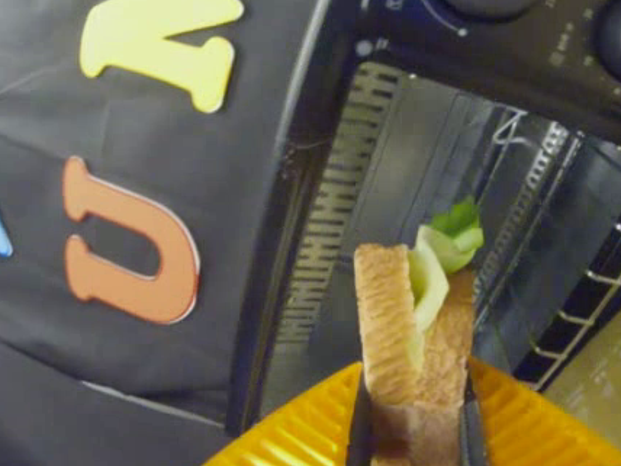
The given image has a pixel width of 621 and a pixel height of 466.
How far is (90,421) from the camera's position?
0.86 meters

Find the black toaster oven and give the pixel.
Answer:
(489, 127)

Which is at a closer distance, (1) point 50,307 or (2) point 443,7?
(2) point 443,7

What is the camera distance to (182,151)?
689 millimetres

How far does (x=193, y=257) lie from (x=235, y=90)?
31.9 centimetres

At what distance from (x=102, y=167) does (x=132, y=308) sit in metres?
0.31

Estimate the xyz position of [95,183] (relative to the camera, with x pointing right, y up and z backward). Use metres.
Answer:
(-0.381, 0.087, -0.769)

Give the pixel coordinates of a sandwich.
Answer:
[414,330]

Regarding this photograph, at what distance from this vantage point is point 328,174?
163 millimetres

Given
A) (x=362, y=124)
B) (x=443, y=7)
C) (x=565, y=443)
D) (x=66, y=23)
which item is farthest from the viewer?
(x=66, y=23)

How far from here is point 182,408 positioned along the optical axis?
0.95 m

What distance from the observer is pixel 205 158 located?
68.3cm

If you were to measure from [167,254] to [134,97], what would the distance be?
0.972ft

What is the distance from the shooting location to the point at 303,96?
0.455ft

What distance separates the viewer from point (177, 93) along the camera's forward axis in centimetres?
65.1

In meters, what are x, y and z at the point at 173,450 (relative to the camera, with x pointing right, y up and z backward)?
(-0.303, -0.507, -0.852)

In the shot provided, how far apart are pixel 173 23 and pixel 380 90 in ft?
1.93

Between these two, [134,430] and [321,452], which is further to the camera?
[134,430]

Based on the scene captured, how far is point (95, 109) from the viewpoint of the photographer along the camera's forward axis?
707mm
